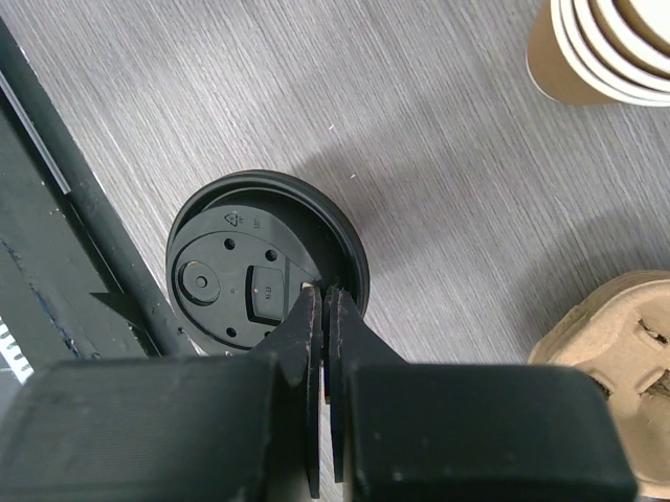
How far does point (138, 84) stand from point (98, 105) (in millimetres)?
36

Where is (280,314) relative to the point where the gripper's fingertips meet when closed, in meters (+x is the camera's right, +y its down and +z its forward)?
(-0.019, 0.006, 0.006)

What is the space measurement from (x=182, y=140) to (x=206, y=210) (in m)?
0.16

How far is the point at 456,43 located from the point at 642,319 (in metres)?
0.20

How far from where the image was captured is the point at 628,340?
241mm

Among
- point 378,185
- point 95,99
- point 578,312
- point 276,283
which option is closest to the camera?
point 276,283

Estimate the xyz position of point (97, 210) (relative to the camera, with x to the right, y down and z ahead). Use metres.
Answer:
(-0.188, -0.031, 0.320)

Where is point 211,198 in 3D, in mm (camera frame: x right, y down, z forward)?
(-49, -21, 163)

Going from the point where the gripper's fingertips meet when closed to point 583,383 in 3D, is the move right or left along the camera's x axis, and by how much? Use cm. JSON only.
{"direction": "right", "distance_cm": 2.3}

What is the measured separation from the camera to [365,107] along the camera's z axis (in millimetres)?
262

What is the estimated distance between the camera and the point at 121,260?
0.33 metres

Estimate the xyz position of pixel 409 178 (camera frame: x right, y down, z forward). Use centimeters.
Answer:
(4.8, -4.7, 26.7)

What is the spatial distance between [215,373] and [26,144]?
1.204 ft

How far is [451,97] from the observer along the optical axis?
0.830 ft

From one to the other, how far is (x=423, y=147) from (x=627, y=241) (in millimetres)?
140

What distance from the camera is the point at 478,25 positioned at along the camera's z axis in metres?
0.24

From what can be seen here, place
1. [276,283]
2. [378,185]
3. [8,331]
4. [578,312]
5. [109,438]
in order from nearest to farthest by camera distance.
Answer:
[109,438] < [276,283] < [578,312] < [378,185] < [8,331]

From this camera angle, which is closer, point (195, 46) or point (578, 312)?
point (578, 312)

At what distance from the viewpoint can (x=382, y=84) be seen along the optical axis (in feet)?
0.85

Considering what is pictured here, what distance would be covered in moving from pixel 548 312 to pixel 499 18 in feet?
0.61

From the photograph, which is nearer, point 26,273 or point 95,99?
point 95,99

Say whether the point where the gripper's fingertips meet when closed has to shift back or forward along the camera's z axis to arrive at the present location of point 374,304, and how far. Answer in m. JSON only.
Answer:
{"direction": "forward", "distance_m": 0.140}

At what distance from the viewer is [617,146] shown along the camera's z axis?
24.3cm

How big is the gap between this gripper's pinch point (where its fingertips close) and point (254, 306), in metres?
0.03

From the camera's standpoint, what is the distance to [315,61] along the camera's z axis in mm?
262

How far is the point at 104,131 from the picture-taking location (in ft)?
0.97

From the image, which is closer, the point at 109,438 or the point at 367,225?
the point at 109,438
